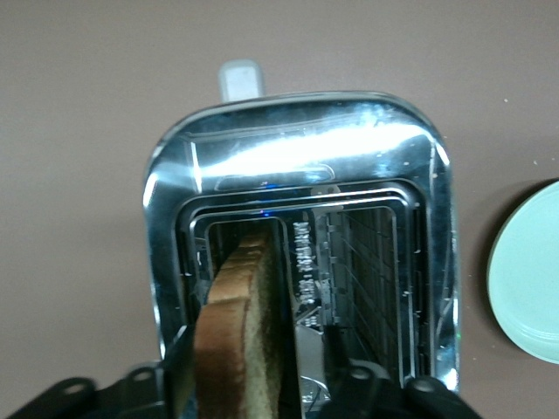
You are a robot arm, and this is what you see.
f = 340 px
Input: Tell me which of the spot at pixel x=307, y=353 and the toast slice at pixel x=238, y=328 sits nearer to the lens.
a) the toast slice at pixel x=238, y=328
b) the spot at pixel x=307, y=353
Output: a
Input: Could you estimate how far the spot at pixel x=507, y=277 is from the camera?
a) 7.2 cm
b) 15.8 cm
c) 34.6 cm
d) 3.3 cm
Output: c
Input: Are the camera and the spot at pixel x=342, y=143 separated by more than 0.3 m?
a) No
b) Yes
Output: a
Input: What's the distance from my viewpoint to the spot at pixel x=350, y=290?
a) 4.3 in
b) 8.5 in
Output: b
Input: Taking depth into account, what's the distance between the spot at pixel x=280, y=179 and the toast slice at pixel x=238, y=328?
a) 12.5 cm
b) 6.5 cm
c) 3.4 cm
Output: b
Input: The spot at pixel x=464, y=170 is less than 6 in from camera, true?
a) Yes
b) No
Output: b
